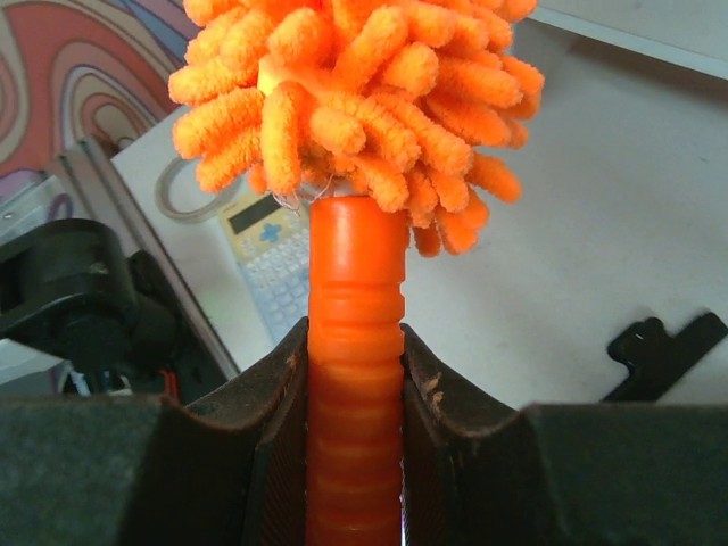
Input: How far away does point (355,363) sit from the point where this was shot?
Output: approx. 0.102 meters
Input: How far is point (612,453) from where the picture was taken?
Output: approx. 0.033 meters
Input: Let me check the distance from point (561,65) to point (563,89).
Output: approx. 0.030 meters
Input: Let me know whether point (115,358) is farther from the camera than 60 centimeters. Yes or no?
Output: no
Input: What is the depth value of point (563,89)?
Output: approx. 0.413 meters
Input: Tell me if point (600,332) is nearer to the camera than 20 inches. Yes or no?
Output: yes
